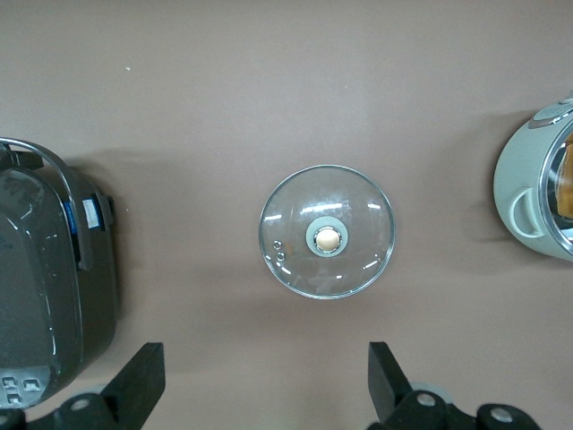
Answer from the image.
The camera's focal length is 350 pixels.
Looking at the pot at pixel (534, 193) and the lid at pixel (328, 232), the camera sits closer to the pot.
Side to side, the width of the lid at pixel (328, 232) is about 23.5 cm.
